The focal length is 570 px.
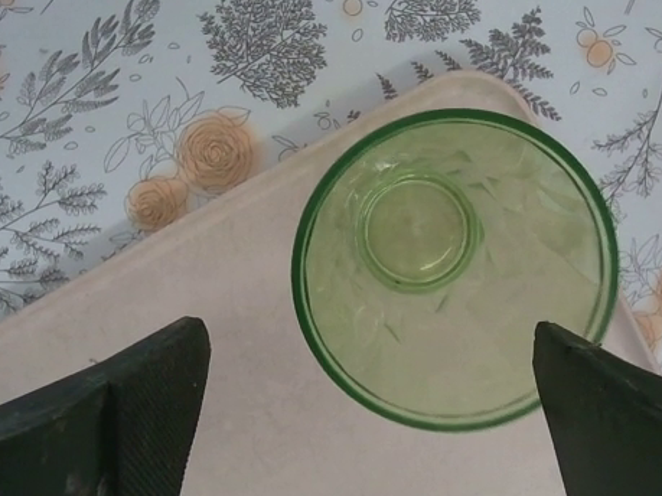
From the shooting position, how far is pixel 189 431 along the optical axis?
137 millimetres

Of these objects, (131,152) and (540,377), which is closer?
(540,377)

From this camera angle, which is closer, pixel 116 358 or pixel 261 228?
pixel 116 358

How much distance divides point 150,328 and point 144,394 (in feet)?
0.64

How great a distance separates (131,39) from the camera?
0.939ft

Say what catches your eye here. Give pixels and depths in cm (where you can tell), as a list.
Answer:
- green tumbler (456,267)
- tray (268,490): 30.0 cm

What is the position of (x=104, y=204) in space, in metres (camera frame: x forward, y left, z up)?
(0.295, 0.115, 0.022)

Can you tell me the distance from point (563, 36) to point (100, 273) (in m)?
0.26

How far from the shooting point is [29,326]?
11.85 inches

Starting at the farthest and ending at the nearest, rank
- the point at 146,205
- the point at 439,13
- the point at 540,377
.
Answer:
1. the point at 146,205
2. the point at 439,13
3. the point at 540,377

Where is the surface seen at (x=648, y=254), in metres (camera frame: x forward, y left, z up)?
(0.275, -0.160, -0.003)

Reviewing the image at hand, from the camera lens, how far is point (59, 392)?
0.10 m

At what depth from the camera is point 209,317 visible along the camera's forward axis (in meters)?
0.29

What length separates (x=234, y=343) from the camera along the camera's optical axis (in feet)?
0.96

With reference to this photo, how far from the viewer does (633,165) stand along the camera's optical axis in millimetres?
272

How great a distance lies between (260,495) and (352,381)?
0.19 m

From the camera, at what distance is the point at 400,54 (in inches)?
10.86

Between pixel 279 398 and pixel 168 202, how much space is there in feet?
0.38
